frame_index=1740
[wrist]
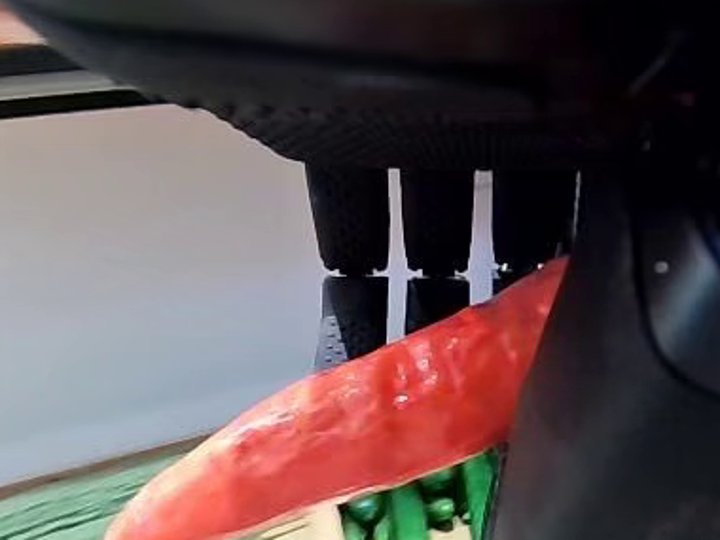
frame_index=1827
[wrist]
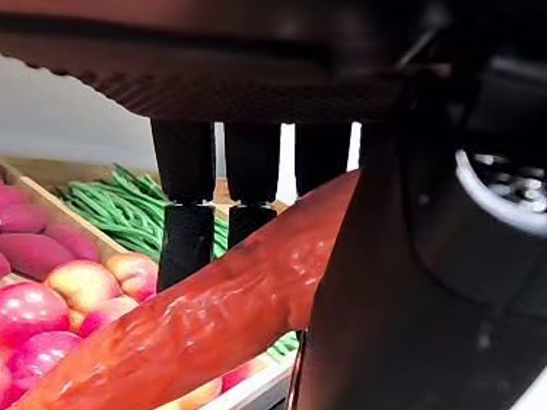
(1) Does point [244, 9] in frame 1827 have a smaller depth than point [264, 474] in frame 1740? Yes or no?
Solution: Yes.
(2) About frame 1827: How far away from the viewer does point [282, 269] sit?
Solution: 9.6 cm.
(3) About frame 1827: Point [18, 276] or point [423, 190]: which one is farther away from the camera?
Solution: Point [18, 276].
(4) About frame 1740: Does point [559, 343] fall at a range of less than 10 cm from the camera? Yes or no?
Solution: Yes.
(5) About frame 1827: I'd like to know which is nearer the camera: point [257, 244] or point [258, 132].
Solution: Point [257, 244].
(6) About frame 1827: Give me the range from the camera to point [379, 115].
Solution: 7.4 cm.
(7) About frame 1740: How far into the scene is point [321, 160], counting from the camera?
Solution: 9.6 cm.
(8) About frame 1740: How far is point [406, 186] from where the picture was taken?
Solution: 13.1 cm.
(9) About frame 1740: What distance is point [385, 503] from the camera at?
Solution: 47.7 cm.
